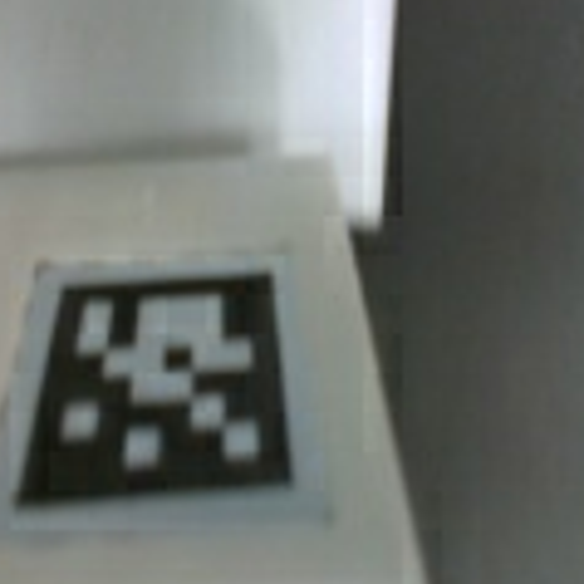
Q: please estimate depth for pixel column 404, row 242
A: 103 millimeters
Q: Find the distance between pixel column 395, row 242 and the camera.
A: 103 millimeters
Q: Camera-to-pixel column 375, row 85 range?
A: 97 millimeters
